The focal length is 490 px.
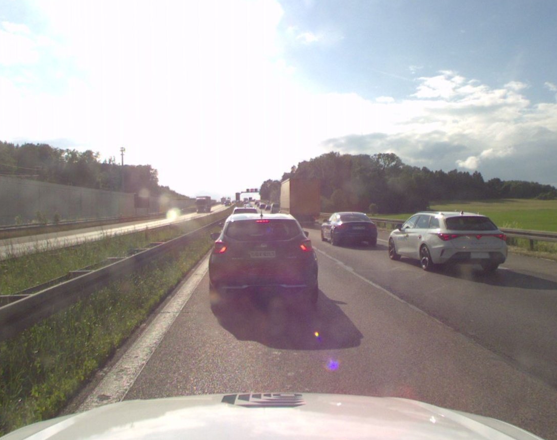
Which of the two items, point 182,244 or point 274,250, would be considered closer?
point 274,250

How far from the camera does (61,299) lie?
5.51 meters

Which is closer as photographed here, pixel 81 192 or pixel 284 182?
pixel 284 182

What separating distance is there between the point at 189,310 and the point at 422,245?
272 inches

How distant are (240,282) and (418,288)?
3700mm

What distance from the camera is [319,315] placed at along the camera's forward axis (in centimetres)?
712

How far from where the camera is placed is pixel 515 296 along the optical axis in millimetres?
8633

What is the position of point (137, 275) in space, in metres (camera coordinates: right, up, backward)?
(-2.66, -1.01, -9.11)

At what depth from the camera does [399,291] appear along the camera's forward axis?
910cm

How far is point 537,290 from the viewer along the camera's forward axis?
910 centimetres

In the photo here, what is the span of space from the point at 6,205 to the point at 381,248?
146 ft

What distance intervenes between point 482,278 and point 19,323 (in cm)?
915

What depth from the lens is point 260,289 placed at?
7.54m

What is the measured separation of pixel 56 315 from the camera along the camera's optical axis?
17.8 ft

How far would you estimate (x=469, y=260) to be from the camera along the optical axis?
1131 cm

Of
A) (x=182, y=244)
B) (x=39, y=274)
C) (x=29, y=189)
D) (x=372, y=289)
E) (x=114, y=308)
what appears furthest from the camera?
(x=29, y=189)

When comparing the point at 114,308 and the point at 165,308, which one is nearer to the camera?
the point at 114,308

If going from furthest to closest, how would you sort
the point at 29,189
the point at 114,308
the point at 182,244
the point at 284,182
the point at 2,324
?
1. the point at 29,189
2. the point at 284,182
3. the point at 182,244
4. the point at 114,308
5. the point at 2,324

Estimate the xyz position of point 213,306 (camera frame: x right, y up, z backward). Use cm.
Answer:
(-102, -131, -755)

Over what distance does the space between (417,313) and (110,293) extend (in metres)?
4.34

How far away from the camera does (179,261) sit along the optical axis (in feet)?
42.0

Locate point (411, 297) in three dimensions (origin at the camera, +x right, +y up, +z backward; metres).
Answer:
(2.18, -1.26, -8.38)

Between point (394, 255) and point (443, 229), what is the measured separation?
3209 millimetres
